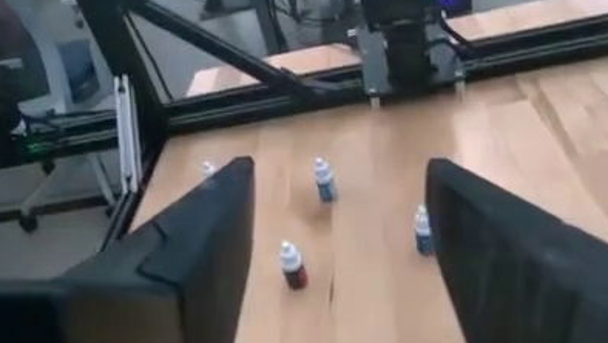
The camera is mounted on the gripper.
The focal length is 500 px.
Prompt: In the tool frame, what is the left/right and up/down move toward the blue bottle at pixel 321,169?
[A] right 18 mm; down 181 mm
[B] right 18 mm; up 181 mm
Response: A

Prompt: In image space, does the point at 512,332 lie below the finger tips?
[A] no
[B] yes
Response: B

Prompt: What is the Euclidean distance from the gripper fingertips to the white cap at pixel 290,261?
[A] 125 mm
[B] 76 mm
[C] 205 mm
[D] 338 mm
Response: D

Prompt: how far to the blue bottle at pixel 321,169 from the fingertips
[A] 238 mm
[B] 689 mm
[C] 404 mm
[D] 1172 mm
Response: C

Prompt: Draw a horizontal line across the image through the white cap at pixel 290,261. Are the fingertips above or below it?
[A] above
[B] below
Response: A

